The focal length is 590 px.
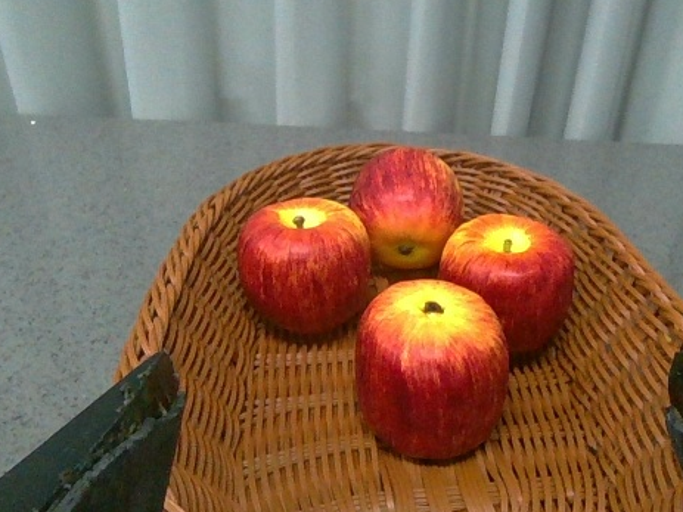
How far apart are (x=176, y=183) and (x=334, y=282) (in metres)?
0.27

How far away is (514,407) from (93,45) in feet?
2.04

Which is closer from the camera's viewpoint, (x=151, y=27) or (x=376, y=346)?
(x=376, y=346)

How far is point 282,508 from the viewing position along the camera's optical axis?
0.779 ft

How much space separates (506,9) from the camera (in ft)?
1.95

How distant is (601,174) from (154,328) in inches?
18.22

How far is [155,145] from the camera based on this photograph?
23.34 inches

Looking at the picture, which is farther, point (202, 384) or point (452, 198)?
point (452, 198)

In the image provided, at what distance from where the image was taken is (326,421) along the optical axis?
0.910 ft

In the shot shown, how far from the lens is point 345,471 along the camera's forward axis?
0.830ft

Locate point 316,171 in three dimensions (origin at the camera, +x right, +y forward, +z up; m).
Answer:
(-0.017, 0.406, 0.058)

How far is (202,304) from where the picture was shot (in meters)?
0.29

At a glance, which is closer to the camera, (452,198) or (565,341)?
(565,341)

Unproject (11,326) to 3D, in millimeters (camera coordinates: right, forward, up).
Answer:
(-194, 351, -41)

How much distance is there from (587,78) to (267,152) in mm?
346

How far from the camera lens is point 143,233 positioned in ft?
1.45

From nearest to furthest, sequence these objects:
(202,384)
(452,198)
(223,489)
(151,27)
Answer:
(223,489) → (202,384) → (452,198) → (151,27)

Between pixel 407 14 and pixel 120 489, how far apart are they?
1.988 ft

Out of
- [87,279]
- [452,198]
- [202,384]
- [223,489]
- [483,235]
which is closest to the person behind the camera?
[223,489]

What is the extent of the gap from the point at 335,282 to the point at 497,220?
92 millimetres

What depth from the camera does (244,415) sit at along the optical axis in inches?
10.84

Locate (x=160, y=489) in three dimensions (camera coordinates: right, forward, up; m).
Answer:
(-0.028, 0.093, -0.036)

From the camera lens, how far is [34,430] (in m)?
0.29
